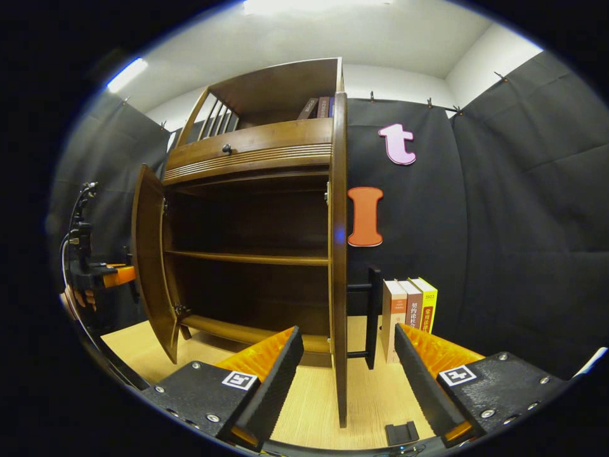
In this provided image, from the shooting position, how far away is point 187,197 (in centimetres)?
70.5

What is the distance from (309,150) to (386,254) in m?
0.715

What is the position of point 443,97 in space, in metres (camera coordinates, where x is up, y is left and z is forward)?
(1.138, -0.944, 0.934)

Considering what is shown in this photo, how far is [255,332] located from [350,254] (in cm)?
62.0

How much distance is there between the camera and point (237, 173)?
513 millimetres

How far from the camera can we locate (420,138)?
89.6 cm

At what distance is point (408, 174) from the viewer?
911mm

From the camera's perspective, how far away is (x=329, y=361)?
0.509 m

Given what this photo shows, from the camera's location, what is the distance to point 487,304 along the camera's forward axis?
24.59 inches

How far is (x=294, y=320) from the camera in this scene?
25.96 inches

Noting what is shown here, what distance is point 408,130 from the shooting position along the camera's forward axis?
91.4cm

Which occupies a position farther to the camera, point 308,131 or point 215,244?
point 215,244

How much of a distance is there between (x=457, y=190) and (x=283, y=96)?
1038 millimetres

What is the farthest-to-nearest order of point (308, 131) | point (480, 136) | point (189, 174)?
point (480, 136) > point (189, 174) > point (308, 131)

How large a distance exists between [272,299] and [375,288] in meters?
0.763

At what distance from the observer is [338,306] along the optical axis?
159 mm

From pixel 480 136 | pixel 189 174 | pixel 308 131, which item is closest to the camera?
pixel 308 131

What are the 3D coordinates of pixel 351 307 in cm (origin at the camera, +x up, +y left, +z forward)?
(-47.6, -23.3, 98.0)

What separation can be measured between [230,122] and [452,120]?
52.64 inches

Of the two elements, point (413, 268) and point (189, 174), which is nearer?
point (189, 174)

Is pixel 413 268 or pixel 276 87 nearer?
pixel 276 87

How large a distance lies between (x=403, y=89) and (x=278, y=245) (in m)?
1.442

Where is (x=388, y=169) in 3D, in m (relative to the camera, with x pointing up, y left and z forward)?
(0.353, -0.421, 0.939)
